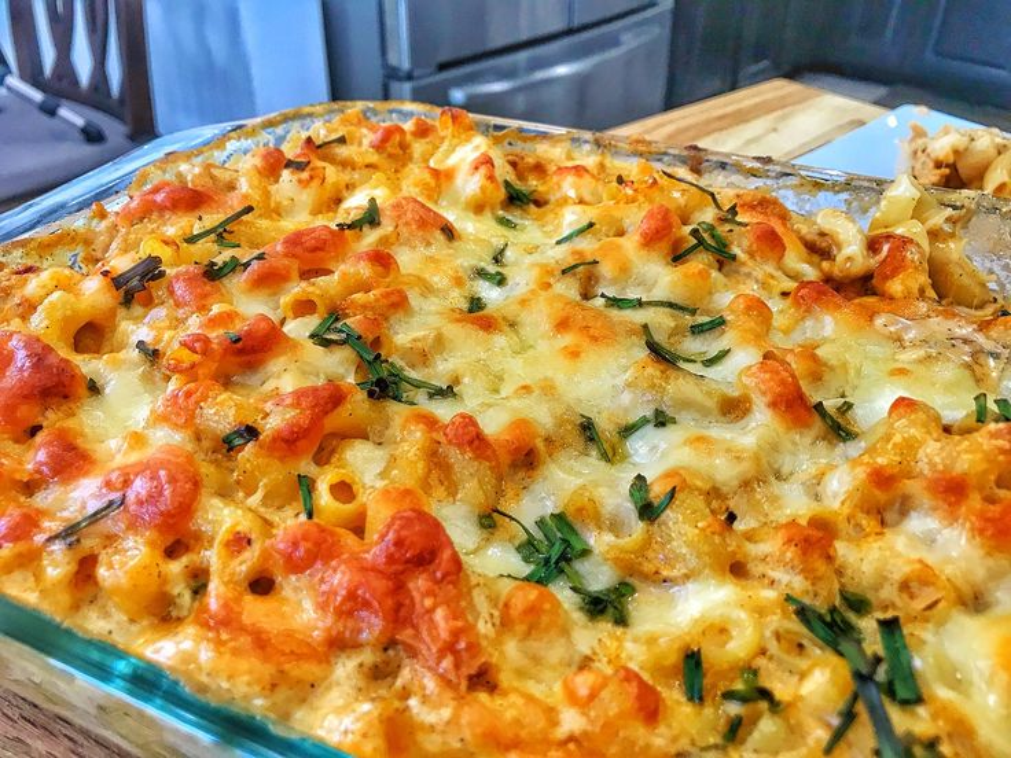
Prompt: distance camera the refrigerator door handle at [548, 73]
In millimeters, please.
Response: around 3804 millimeters

